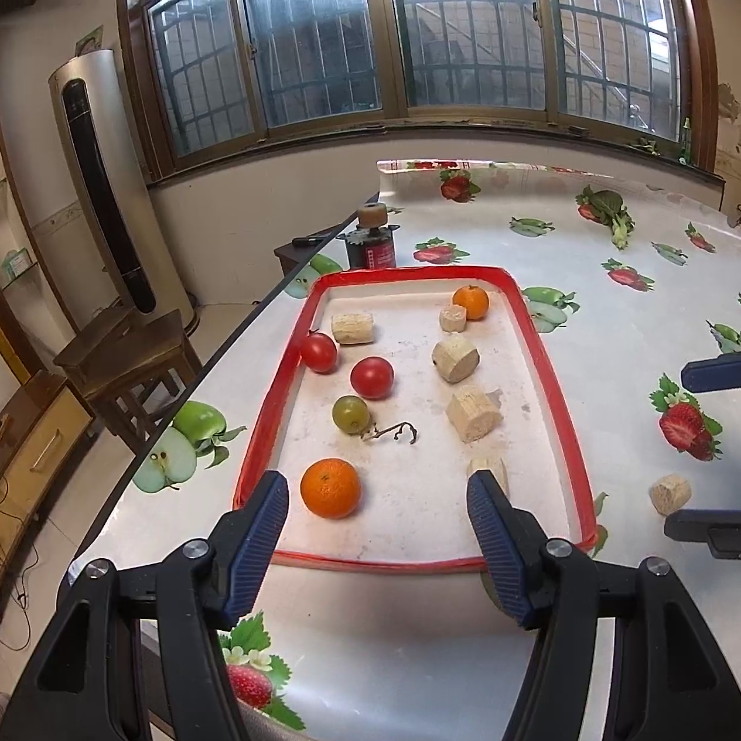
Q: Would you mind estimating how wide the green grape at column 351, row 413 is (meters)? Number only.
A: 0.025
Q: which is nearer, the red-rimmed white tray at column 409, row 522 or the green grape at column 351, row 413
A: red-rimmed white tray
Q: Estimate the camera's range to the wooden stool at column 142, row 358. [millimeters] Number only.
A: 918
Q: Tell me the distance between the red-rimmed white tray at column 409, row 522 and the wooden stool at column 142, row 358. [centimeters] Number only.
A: 102.6
